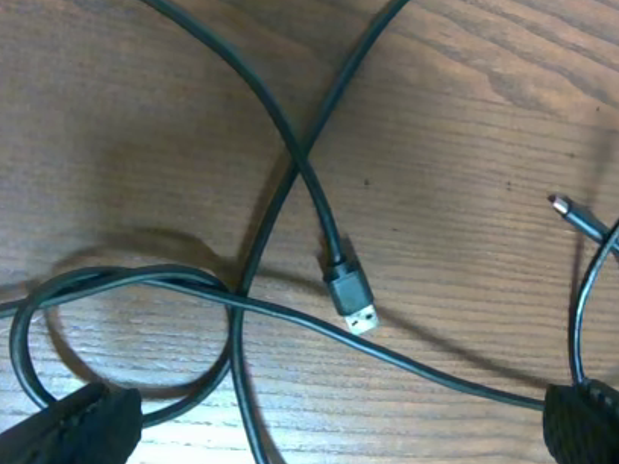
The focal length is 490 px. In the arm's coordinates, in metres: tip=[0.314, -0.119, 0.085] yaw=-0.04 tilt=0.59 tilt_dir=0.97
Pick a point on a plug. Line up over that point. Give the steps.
Plug: at (345, 276)
Going straight down, the gripper lands at: (256, 336)
Offset right in the picture: about 0.031 m
Offset up in the picture: about 0.022 m
Picture right, in the arm's axes = (cos(yaw), sin(yaw)) = (cos(-0.04), sin(-0.04)) = (0.999, -0.040)
Picture up, in the arm's axes = (-sin(yaw), cos(yaw)) = (0.040, 0.999)
Move = offset right * picture right + offset up * picture up = 0.031 * (0.999, -0.040) + 0.022 * (0.040, 0.999) = (0.032, 0.021) m
Target = tip + move = (0.314, -0.119) + (0.032, 0.021) = (0.346, -0.098) m
Distance to move = sqrt(0.032^2 + 0.021^2) = 0.038 m
Lined up before moving (within 0.02 m)? 0.038 >= 0.02, so no
